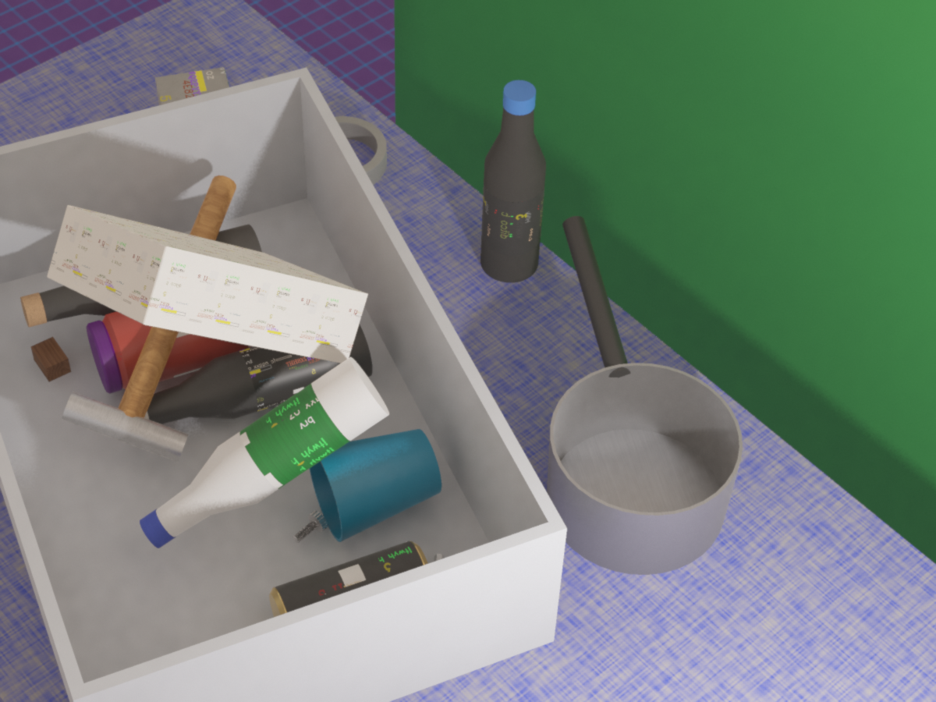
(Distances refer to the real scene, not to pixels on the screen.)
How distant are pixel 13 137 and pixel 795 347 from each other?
92.0 centimetres

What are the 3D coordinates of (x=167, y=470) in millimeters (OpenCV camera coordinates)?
(-278, 111, 1645)

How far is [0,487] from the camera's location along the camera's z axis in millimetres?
1631

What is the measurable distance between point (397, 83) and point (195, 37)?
49.6 centimetres

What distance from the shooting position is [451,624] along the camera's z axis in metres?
1.45

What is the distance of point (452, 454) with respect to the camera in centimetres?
163.0

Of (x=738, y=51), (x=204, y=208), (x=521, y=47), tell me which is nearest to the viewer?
(x=204, y=208)

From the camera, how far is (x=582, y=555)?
159.6 centimetres

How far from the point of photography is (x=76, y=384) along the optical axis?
1.71 m

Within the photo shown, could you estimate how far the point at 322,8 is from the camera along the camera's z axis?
11.422ft

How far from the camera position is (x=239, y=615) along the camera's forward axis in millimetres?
1545

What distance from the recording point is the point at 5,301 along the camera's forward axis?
1776 mm

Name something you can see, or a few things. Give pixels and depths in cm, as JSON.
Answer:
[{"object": "bottle", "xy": [246, 383], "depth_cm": 164.7}]

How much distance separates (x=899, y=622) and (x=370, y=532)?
0.47 metres

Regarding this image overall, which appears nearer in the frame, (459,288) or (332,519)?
(332,519)

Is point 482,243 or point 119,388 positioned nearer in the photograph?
point 119,388

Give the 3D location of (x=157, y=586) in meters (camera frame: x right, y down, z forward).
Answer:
(-0.272, 0.207, 1.562)

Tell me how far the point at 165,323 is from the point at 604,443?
0.46m
